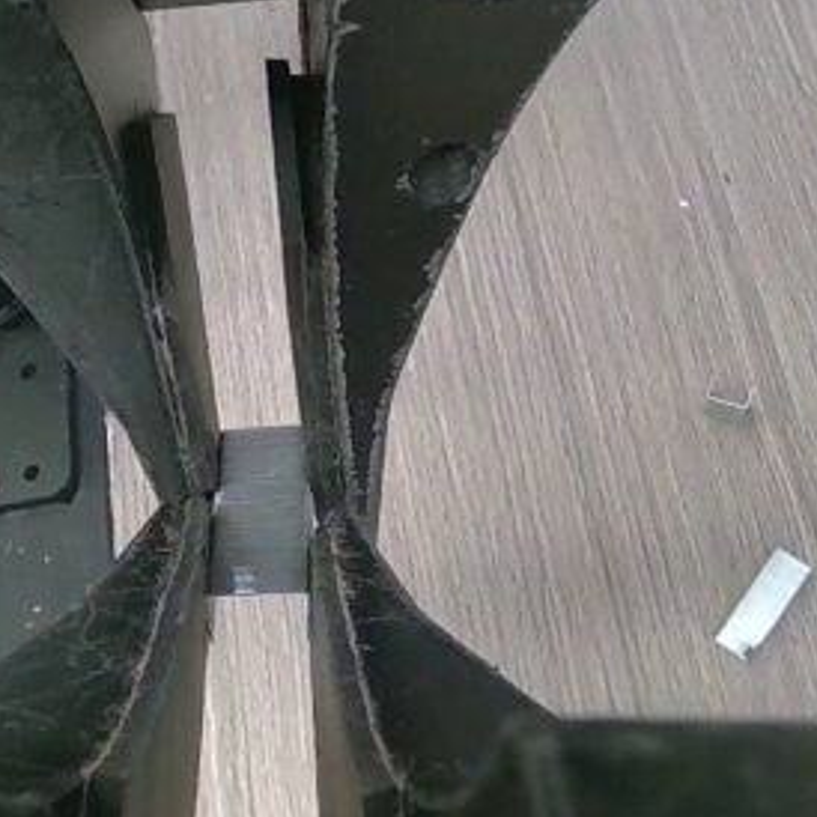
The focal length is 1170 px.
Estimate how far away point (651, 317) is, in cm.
39.4
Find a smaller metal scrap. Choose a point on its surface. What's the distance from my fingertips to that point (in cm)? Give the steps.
Where the fingertips would meet: at (257, 536), depth ~ 14.9 cm
Smaller metal scrap: at (761, 606), depth ~ 35.2 cm
Ahead = object depth - fingertip depth = 35.2 - 14.9 = 20.3 cm
Right of the fingertips ~ 14.9 cm
Down from the fingertips ~ 4.6 cm
Straight-line distance = sqrt(ahead**2 + right**2 + down**2) = sqrt(20.3**2 + 14.9**2 + 4.6**2) = 25.6 cm
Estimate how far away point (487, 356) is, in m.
0.403
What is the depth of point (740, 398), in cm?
37.7
